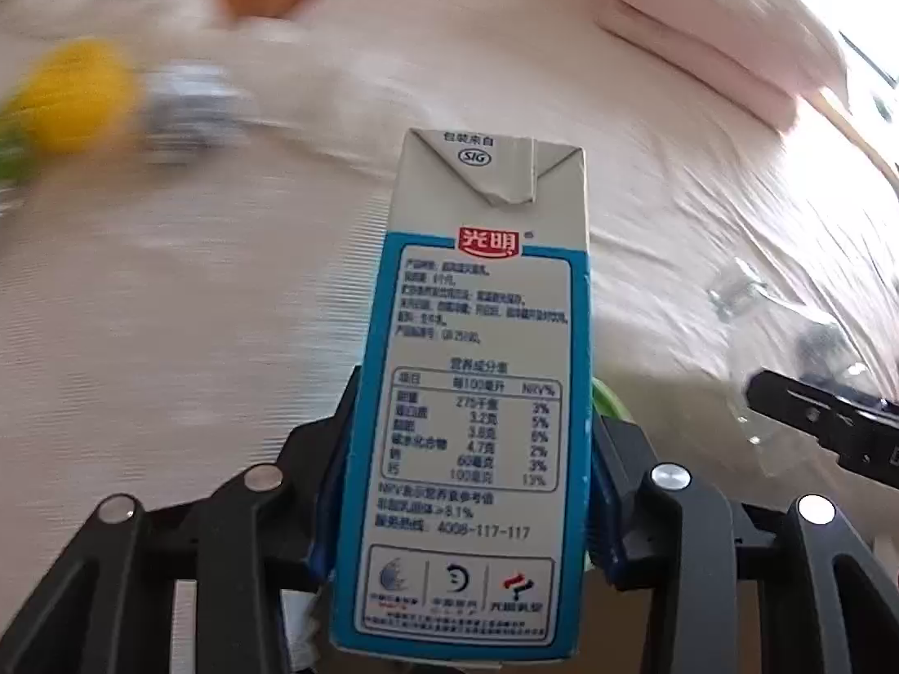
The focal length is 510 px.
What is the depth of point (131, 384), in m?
0.203
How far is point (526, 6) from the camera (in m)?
1.070
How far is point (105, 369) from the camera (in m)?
0.202
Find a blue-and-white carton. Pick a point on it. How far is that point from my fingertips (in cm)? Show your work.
Where the fingertips would meet: pixel (463, 397), depth: about 13.1 cm
Blue-and-white carton: pixel (461, 546), depth: about 6.9 cm
Ahead = object depth - fingertip depth = 6.9 - 13.1 = -6.2 cm
Right of the fingertips: about 0.0 cm
Down from the fingertips: about 0.8 cm
Straight-line distance = sqrt(ahead^2 + right^2 + down^2) = sqrt((-6.2)^2 + 0.0^2 + 0.8^2) = 6.3 cm
